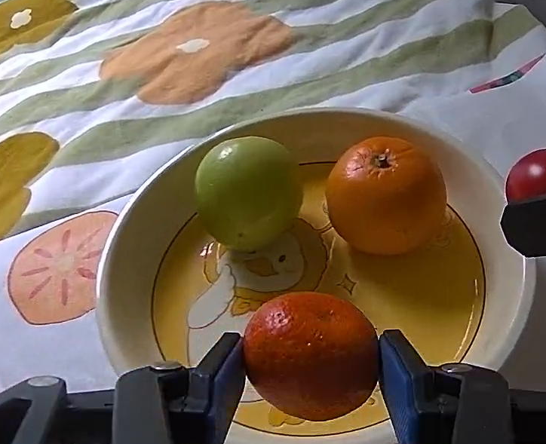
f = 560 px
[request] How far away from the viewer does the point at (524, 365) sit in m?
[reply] Around 0.222 metres
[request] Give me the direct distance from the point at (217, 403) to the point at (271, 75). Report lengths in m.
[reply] Around 0.664 metres
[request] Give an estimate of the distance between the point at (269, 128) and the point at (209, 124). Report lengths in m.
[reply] Around 0.373 metres
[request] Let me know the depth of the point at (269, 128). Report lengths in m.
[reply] Around 0.313 metres
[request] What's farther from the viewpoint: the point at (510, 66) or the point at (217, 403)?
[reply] The point at (510, 66)
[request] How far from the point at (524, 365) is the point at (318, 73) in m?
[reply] Around 0.557 metres
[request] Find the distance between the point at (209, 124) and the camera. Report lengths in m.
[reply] Around 0.673 metres
